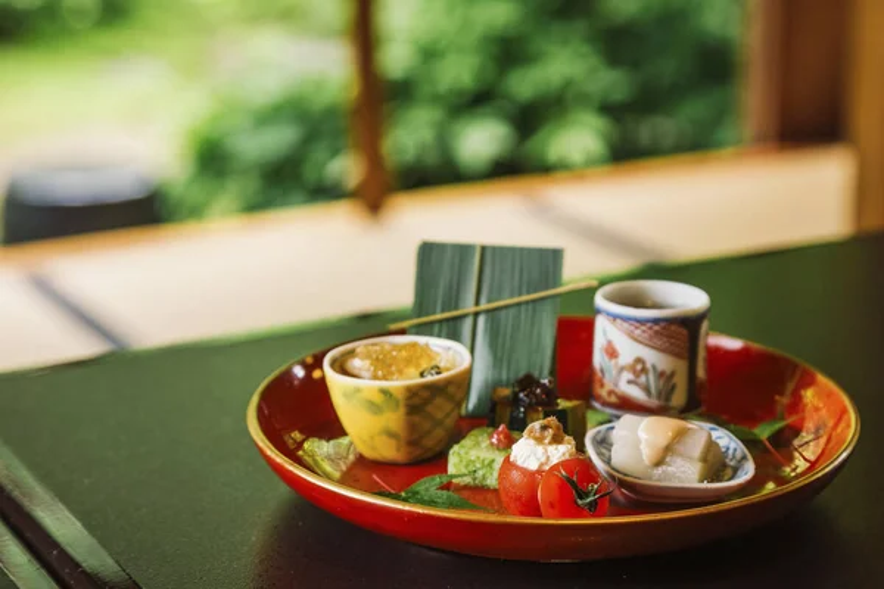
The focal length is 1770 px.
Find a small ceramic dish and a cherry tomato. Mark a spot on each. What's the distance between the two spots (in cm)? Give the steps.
Small ceramic dish: at (672, 489), depth ≈ 69.2 cm
Cherry tomato: at (573, 491), depth ≈ 67.2 cm
Difference across the image ≈ 4.0 cm
Depth difference = 69.2 − 67.2 = 2.0 cm
Total distance = √(difference across the image² + depth difference²) = √(4.0² + 2.0²) = 4.5 cm
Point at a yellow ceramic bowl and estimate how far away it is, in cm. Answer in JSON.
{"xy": [400, 404], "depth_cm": 73.9}
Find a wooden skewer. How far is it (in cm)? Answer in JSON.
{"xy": [494, 305], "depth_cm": 80.7}
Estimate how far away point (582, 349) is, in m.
0.88
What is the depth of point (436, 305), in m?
0.82
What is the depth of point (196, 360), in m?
0.92
